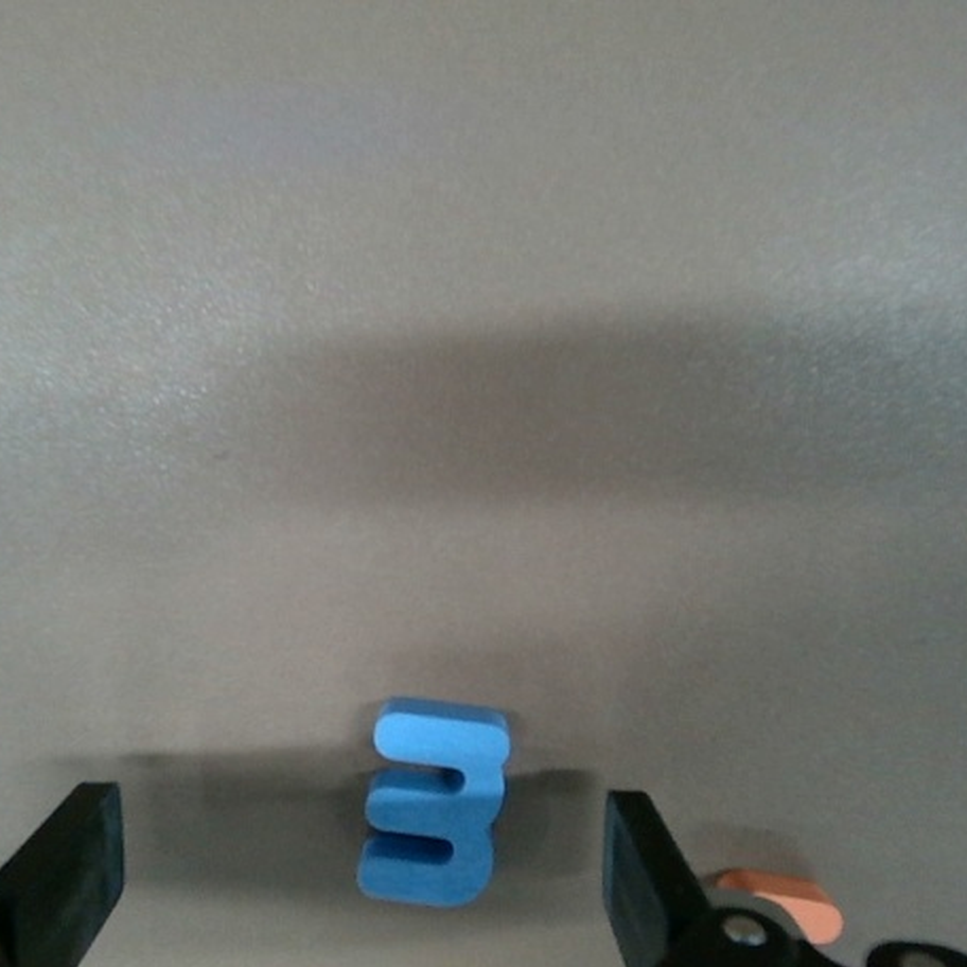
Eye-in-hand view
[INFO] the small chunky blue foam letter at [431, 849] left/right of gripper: right
